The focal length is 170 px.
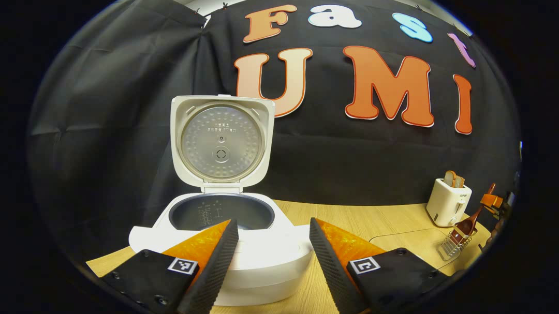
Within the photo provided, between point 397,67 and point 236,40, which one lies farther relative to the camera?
point 236,40

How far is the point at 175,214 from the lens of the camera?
24.8 cm

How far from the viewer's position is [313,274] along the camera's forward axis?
301 millimetres

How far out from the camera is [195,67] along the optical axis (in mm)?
686

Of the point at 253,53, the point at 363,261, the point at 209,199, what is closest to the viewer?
the point at 363,261

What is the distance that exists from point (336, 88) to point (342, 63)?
11.3 cm

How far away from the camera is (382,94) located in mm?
439

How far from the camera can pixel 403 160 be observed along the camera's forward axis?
1.639ft

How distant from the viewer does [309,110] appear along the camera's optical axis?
54.1 cm

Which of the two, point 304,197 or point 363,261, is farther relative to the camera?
point 304,197

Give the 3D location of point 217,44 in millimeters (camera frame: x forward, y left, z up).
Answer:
(639, 322, 672)

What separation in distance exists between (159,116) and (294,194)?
0.700 m

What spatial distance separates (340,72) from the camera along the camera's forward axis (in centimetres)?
47.2

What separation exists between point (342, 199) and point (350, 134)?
29.4 centimetres

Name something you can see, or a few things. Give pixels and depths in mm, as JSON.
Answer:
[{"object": "rice cooker", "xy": [231, 211], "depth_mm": 386}, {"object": "worktop", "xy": [386, 222], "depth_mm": 478}]

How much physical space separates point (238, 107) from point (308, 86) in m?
0.305

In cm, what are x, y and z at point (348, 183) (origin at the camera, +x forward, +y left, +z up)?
(58.8, -26.4, -11.8)

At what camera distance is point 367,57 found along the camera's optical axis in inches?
16.44
